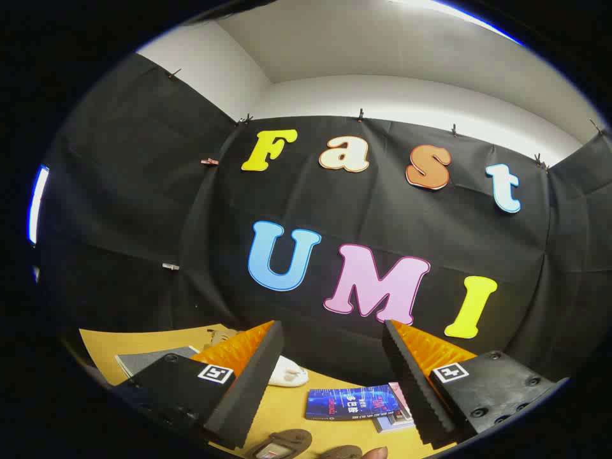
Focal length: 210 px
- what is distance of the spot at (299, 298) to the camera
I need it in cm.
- 81.1 centimeters
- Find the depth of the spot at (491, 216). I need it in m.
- 0.613 meters
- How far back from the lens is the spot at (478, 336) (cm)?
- 50.9 centimeters
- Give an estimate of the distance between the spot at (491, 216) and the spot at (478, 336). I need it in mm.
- 589 millimeters
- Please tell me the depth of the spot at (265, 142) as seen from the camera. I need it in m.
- 1.140 meters
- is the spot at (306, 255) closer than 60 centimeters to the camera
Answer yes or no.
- No
